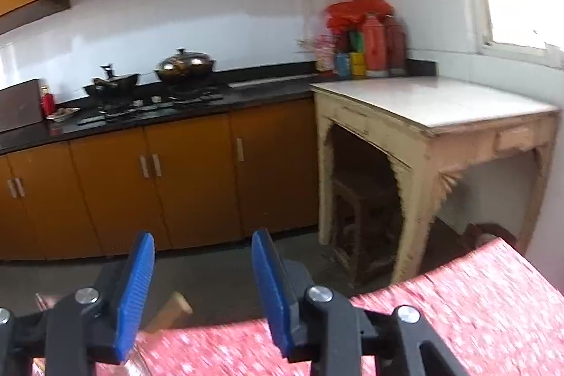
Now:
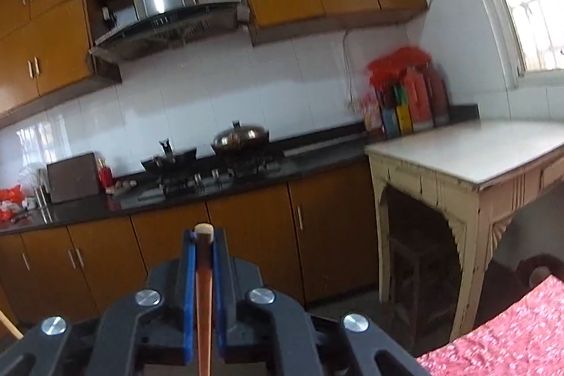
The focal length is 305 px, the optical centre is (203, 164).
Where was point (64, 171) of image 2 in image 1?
[8, 100]
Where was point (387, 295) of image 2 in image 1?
[327, 238]
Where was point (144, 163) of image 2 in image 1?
[86, 88]
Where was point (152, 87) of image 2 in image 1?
[100, 13]
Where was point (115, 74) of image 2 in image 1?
[64, 0]
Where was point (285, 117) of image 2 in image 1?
[234, 51]
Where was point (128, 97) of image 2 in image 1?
[76, 24]
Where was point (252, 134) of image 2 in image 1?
[196, 62]
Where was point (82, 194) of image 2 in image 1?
[26, 122]
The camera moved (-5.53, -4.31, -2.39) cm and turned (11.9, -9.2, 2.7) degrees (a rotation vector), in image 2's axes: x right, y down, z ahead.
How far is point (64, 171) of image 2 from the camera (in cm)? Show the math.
In image 1: (8, 100)
Lens distortion: too large to triangulate
Estimated depth ≈ 192.9 cm
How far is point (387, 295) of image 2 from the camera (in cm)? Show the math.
In image 1: (327, 238)
Lens distortion: too large to triangulate
Estimated depth ≈ 119.2 cm
